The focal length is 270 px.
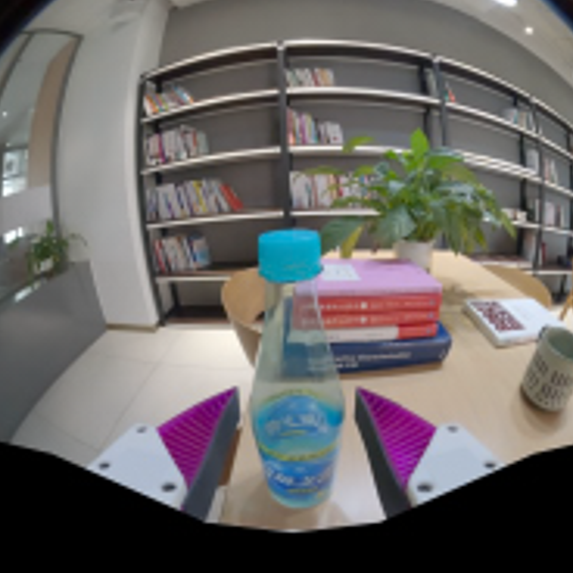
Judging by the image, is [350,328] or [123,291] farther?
[123,291]

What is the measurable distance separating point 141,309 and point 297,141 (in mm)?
1694

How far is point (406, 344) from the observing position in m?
0.340

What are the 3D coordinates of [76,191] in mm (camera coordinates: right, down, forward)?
(-1716, -765, 1592)

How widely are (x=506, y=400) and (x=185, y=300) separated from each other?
242.0cm

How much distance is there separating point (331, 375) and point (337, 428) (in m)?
0.039

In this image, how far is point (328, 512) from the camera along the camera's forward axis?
0.569 ft

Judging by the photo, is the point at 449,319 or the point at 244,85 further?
the point at 244,85

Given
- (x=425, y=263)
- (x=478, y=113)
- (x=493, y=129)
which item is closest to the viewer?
(x=425, y=263)

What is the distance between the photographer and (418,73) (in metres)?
1.407

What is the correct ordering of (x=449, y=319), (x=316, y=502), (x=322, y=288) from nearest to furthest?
(x=316, y=502)
(x=322, y=288)
(x=449, y=319)

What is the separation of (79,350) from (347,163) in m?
2.506

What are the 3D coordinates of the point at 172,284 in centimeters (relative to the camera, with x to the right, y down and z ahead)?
(-101.3, -1.4, 228.3)

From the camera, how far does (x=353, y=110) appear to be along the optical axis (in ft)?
5.341

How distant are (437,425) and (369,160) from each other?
189.3 cm

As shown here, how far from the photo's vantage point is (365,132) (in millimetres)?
1681

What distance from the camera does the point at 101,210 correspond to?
1.648 m

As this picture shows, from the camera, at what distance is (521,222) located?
146.7 cm

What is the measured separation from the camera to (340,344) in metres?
0.347

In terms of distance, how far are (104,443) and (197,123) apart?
86.07 inches

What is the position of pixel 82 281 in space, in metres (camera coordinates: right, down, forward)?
(-1.658, -0.036, 1.741)

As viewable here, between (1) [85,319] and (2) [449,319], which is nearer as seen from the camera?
(2) [449,319]

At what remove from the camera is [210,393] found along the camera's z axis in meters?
1.336
